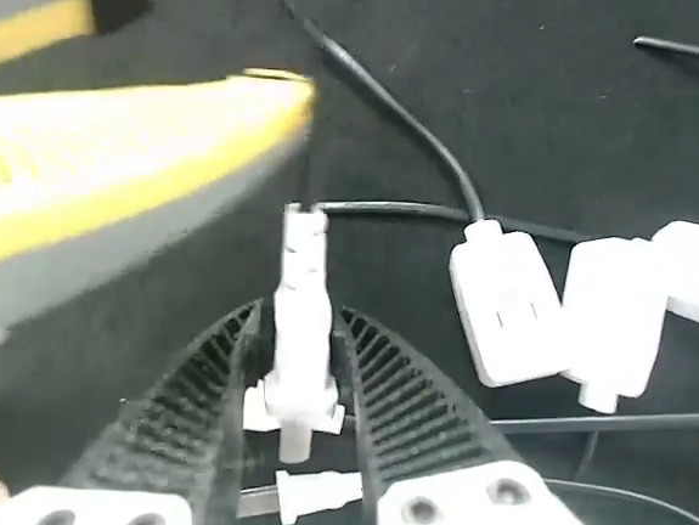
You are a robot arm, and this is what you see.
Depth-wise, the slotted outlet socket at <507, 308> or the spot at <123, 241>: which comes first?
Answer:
The spot at <123, 241>.
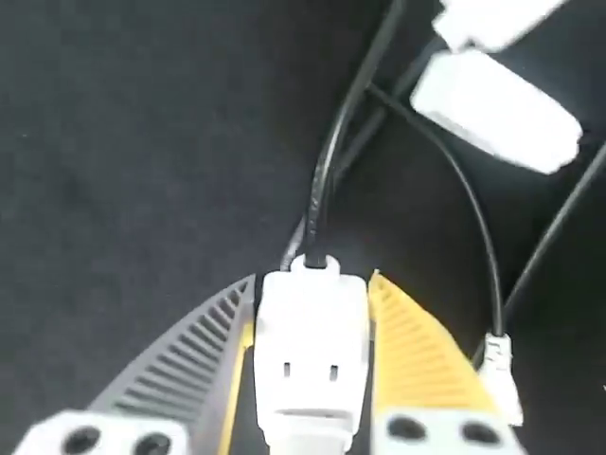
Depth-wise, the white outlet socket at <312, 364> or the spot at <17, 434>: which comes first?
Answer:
The white outlet socket at <312, 364>.
